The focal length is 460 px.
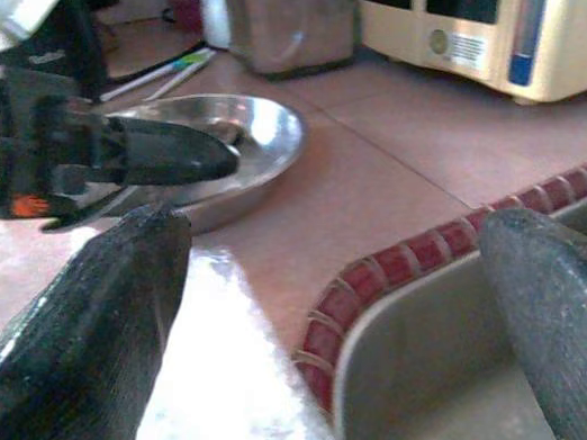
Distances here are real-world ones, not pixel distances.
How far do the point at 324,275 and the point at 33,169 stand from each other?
0.129m

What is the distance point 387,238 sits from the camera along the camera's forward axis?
229 mm

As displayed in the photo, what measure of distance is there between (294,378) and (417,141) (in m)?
0.218

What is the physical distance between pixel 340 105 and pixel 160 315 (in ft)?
1.048

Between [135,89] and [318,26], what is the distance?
192mm

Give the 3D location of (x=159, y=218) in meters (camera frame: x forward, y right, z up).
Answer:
(0.086, -0.025, 0.000)

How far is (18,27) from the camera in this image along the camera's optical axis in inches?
6.76

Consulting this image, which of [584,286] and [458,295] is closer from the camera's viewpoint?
[584,286]

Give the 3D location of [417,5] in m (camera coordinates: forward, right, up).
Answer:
(0.351, 0.101, 0.175)

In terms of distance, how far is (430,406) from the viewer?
0.911 feet

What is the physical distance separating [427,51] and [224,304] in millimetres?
291

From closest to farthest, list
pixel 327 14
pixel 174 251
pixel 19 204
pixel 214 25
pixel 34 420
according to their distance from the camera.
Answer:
1. pixel 34 420
2. pixel 174 251
3. pixel 19 204
4. pixel 327 14
5. pixel 214 25

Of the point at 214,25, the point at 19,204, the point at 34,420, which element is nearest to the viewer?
the point at 34,420

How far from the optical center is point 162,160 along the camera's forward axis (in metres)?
0.209

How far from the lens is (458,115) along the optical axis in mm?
332

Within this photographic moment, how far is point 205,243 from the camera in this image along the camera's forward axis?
9.59 inches

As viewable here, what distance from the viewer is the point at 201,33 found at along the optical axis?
61.5cm

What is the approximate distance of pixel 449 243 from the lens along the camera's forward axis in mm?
224

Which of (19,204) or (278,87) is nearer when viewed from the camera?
(19,204)

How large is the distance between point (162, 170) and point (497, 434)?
26.1cm

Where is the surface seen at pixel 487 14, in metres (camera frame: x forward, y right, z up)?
(0.298, 0.135, 0.144)

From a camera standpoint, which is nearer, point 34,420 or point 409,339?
point 34,420

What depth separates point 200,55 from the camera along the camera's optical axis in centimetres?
49.8
